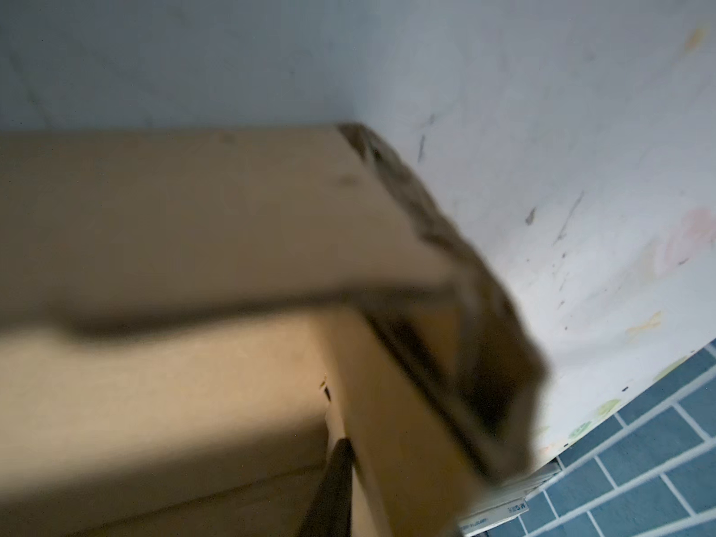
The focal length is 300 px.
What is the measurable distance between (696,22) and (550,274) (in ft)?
0.228

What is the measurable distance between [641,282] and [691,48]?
10.0 cm

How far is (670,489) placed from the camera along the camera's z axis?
0.291 meters

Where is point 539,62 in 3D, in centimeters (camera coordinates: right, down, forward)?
(3.7, -3.9, 6.1)

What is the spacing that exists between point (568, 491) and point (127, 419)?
0.550 meters

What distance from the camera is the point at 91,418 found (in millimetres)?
90

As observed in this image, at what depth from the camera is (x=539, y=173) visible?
7.8 centimetres

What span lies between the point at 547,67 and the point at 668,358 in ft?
0.932

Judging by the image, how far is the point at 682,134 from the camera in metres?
0.082

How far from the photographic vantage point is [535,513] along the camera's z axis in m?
0.458

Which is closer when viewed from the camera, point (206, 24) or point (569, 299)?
point (206, 24)

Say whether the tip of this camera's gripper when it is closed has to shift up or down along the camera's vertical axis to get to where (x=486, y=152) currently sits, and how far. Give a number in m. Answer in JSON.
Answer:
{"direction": "up", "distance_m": 0.080}

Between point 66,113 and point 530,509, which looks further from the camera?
point 530,509

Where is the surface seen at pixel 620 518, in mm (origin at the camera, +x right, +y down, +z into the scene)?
(322, 286, 339)

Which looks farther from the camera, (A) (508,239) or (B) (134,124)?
(A) (508,239)

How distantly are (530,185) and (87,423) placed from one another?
0.461 ft

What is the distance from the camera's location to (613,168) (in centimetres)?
8.3

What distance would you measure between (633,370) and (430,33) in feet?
0.933

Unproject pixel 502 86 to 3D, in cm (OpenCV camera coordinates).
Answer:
(3.0, -3.5, 6.2)

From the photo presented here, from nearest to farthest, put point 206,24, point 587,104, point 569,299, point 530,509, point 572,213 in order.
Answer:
1. point 206,24
2. point 587,104
3. point 572,213
4. point 569,299
5. point 530,509

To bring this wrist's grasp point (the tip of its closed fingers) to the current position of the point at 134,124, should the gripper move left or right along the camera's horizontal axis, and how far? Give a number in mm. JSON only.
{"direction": "left", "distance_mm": 41}

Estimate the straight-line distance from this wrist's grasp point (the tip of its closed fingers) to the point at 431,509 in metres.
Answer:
0.044

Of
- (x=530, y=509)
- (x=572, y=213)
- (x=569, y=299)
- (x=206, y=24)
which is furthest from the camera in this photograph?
(x=530, y=509)

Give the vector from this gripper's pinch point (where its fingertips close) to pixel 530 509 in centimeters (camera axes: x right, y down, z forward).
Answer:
(28.1, 32.0, 37.8)

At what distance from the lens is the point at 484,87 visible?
0.061m

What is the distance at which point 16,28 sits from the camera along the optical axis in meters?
0.043

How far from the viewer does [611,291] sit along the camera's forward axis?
129 millimetres
